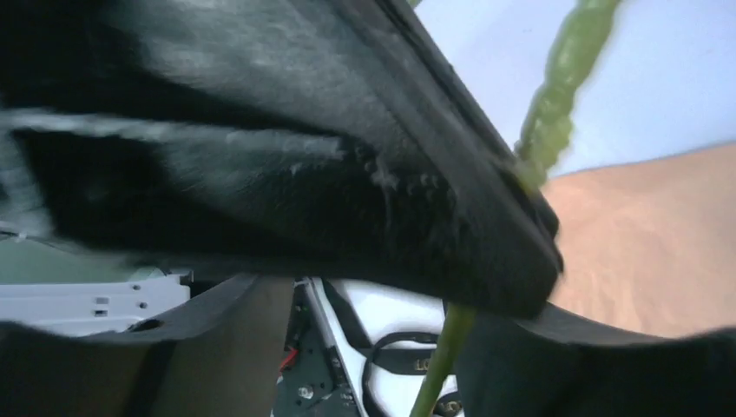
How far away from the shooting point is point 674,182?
26.1cm

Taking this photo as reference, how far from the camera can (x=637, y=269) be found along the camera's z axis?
258mm

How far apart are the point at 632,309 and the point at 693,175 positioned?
102mm

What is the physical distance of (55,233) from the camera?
5.5 cm

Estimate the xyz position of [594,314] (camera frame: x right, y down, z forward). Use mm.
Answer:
(160, 75, 265)

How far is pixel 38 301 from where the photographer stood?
278 mm

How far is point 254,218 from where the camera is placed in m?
0.05

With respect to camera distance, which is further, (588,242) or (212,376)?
(588,242)

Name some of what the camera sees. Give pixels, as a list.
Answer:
- stem [444, 352]

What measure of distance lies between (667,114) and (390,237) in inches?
13.27

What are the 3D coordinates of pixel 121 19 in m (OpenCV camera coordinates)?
(-0.031, -0.024, 0.046)

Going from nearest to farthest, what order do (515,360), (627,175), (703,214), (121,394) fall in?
(121,394) < (515,360) < (703,214) < (627,175)

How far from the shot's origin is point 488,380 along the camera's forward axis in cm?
8.4

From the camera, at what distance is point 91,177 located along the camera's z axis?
52mm

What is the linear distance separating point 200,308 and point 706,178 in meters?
0.32

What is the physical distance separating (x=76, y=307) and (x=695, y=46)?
0.52m

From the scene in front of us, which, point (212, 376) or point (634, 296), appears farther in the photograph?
point (634, 296)

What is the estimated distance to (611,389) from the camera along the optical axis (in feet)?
0.15
